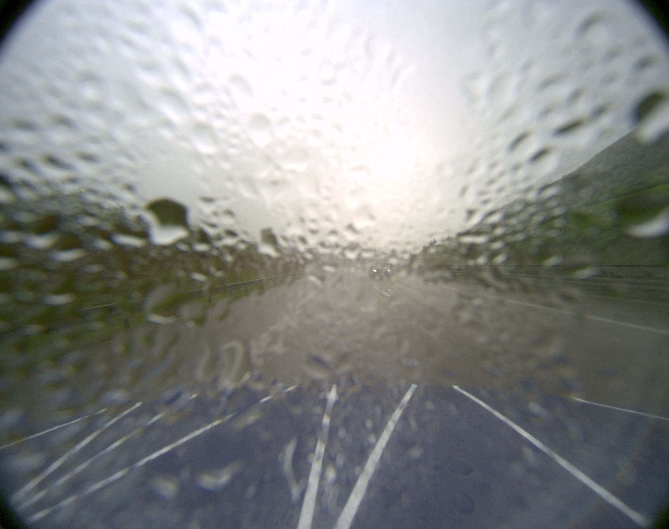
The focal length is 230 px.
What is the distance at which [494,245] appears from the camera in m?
56.1

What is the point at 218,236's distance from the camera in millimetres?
24255

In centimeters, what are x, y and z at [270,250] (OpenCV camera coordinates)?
(-1704, -434, 6169)

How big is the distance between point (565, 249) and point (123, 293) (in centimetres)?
5193

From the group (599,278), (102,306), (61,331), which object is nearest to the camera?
(61,331)

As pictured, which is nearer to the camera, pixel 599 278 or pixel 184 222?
pixel 599 278

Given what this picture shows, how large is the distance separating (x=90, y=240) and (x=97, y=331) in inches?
356

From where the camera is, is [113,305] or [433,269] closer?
[113,305]

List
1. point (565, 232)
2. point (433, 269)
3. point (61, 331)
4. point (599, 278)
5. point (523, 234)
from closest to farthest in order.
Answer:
point (61, 331), point (599, 278), point (433, 269), point (565, 232), point (523, 234)

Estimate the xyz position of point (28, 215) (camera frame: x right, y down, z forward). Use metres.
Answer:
(-14.27, -2.38, 10.90)

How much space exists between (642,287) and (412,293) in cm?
781

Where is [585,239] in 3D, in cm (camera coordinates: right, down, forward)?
(3642, -402, 3424)

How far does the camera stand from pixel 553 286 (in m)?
11.6

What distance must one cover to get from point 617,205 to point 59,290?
52.3m

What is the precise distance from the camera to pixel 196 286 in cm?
1539

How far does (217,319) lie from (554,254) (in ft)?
159

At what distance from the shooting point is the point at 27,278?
8422 millimetres

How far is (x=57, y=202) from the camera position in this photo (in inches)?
473

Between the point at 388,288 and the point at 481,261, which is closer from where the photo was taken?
the point at 388,288

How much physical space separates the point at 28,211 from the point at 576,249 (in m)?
55.4

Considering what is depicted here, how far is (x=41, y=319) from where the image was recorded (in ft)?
23.5

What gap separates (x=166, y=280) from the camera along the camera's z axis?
1367 centimetres

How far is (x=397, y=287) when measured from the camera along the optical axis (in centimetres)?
1616
